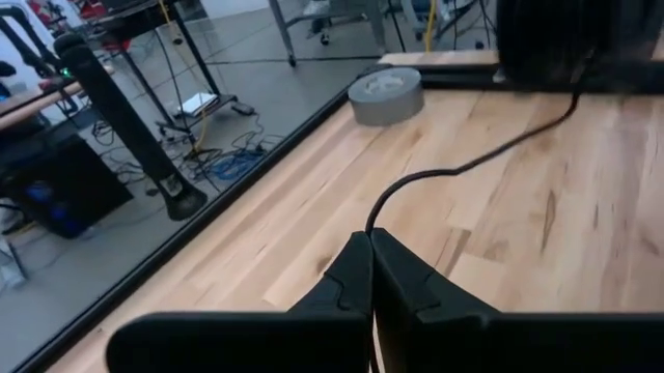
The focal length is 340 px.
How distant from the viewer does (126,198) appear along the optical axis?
2292 millimetres

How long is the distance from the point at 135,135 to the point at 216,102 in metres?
1.149

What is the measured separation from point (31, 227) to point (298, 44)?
3020mm

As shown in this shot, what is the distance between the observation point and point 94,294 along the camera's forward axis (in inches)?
66.63

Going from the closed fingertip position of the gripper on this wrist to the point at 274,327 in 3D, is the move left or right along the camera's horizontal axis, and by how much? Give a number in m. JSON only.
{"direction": "left", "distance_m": 0.016}

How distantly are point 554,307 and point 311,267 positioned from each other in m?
0.245

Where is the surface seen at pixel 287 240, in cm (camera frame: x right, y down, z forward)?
(-6.2, 6.8, 44.7)

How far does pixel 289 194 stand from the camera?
525 mm

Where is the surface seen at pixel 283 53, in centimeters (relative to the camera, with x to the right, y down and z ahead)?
(-56.8, -152.7, 375.4)

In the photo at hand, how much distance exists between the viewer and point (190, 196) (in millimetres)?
1991

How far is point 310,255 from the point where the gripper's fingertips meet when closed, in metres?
0.315

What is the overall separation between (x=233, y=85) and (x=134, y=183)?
4.682 ft

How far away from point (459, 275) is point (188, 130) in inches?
104.24

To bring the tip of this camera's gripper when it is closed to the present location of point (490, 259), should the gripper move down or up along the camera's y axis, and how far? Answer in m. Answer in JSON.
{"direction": "down", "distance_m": 0.053}

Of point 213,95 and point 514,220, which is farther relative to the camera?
point 213,95

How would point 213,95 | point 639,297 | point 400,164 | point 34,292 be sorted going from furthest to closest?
1. point 213,95
2. point 34,292
3. point 400,164
4. point 639,297

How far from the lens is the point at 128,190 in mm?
2298

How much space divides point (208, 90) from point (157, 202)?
1335 millimetres

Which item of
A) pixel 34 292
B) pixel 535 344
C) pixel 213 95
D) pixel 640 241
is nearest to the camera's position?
pixel 535 344

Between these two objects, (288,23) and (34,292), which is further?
(288,23)

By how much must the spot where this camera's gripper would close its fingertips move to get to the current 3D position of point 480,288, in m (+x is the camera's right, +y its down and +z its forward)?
(0.131, 0.076, 0.212)

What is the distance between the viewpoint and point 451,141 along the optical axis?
0.509 m

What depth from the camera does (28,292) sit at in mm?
1858

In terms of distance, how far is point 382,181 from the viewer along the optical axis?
1.591 ft

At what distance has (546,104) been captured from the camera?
51.3 centimetres

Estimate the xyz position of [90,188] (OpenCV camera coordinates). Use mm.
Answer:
(-1557, -9, 2127)

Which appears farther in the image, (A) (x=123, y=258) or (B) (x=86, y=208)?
(B) (x=86, y=208)
